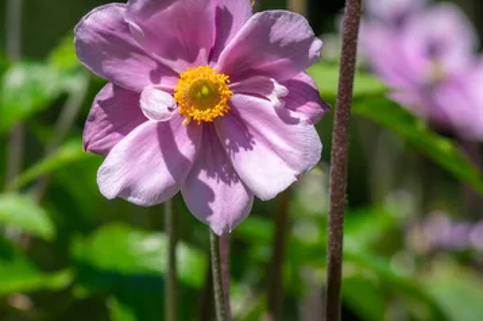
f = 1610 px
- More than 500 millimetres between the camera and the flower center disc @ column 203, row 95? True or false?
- false
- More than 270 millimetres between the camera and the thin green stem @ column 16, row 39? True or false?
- true
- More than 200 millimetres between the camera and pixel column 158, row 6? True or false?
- true
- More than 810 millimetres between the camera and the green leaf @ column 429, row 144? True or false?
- false
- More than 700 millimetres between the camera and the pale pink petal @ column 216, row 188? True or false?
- false
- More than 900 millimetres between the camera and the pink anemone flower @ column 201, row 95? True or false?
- false
